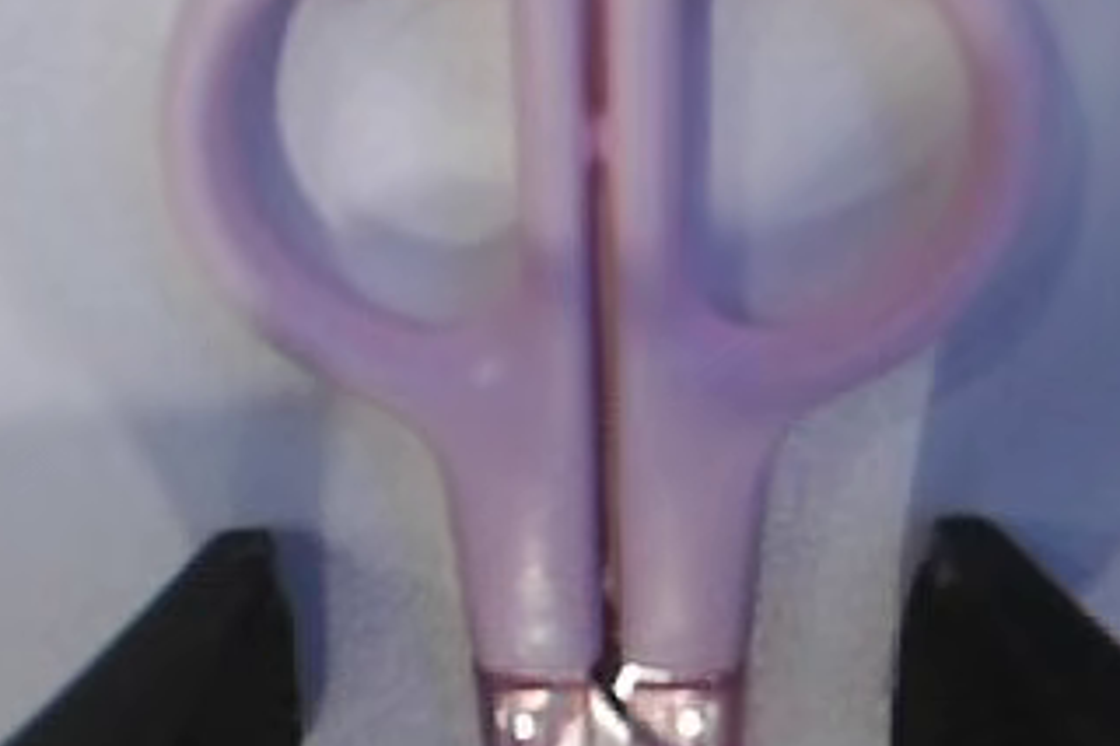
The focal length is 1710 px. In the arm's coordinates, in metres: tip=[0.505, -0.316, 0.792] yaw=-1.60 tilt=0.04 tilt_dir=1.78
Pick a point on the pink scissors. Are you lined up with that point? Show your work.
Pink scissors: at (607, 457)
Spot straight below the gripper: (590, 575)
Error right in the image: about 0.002 m
Error up in the image: about 0.013 m
Image right, in the arm's axes = (cos(yaw), sin(yaw)) = (cos(-1.60), sin(-1.60)) = (-0.029, -1.000)
Image up, in the arm's axes = (-sin(yaw), cos(yaw)) = (1.000, -0.029)
Move = error right * image right + error up * image up = 0.002 * (-0.029, -1.000) + 0.013 * (1.000, -0.029) = (0.013, -0.002) m
New position = tip + move = (0.505, -0.316) + (0.013, -0.002) = (0.518, -0.318) m
Length of the move = sqrt(0.013^2 + (-0.002)^2) = 0.013 m
Lined up (within 0.02 m)? 0.013 < 0.02, so yes
